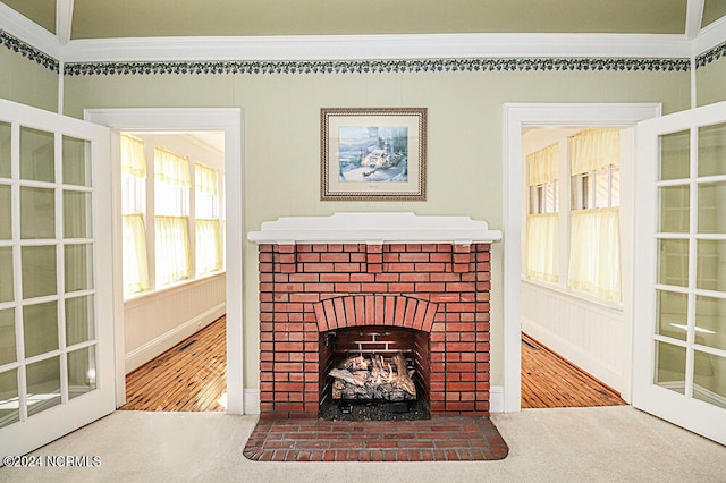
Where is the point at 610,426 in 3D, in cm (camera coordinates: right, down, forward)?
(153, 115, 269)

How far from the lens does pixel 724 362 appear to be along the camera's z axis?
2.54m

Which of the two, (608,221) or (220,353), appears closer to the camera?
(608,221)

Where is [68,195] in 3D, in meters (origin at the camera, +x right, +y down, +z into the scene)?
(-1.81, -0.28, 2.68)

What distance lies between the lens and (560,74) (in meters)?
2.90

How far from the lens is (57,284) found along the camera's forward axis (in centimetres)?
259

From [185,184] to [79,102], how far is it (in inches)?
86.9

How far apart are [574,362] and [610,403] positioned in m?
0.89

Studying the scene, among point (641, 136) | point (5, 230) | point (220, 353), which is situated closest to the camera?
point (5, 230)

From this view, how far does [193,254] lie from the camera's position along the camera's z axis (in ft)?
17.6

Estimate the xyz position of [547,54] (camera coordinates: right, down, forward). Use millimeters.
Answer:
(1222, -1237, 2887)

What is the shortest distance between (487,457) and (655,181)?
1994mm

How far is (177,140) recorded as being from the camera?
4.98 m

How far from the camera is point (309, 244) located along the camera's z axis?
280 centimetres

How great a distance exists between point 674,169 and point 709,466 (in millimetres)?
1699

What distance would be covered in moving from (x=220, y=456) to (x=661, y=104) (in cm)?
351

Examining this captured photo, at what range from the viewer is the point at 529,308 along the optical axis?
5.04 meters

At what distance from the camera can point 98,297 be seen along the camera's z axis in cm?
279

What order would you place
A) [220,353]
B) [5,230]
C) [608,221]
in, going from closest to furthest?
[5,230]
[608,221]
[220,353]

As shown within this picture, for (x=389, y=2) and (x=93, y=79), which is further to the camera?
(x=93, y=79)

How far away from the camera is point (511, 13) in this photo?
260 cm

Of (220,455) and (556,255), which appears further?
(556,255)

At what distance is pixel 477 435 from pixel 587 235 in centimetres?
227
